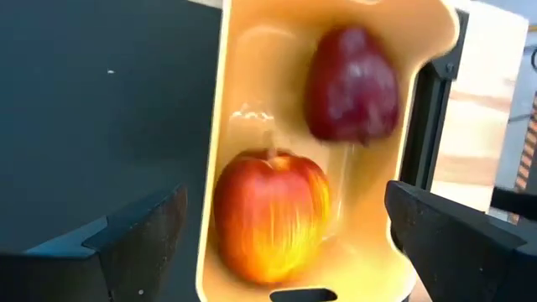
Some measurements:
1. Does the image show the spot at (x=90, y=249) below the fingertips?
yes
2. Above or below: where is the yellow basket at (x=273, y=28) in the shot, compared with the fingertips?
above
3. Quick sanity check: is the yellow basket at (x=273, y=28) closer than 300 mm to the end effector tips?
yes
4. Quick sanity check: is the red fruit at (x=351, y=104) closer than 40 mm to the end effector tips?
no
